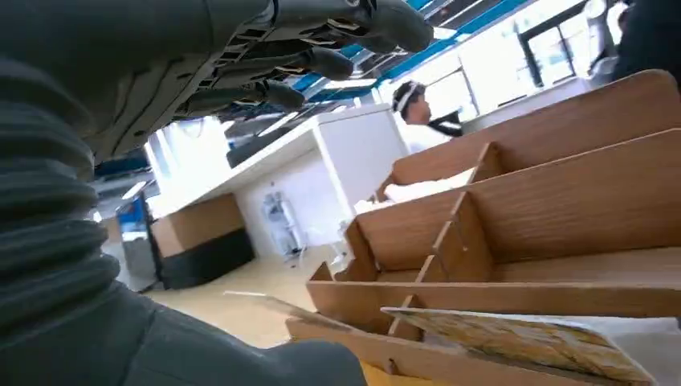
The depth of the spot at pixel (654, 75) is 16 cm.
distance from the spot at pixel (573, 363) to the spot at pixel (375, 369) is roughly 9 cm
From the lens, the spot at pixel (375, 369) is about 16 cm away.
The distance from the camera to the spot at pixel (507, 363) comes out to 11 cm.
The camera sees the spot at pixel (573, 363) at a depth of 9 cm.
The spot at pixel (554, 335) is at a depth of 7 cm.
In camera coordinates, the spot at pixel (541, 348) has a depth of 8 cm.
